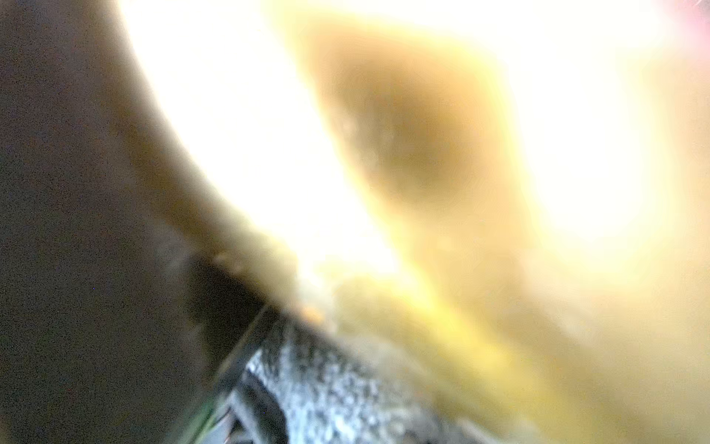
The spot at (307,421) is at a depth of 0.056 meters.
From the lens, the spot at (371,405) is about 0.058 meters away.
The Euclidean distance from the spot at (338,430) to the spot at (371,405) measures 0.013 meters.
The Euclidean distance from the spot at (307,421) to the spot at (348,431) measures 0.013 meters.
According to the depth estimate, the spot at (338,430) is 0.063 meters from the camera.
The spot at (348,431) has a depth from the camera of 0.062 meters.
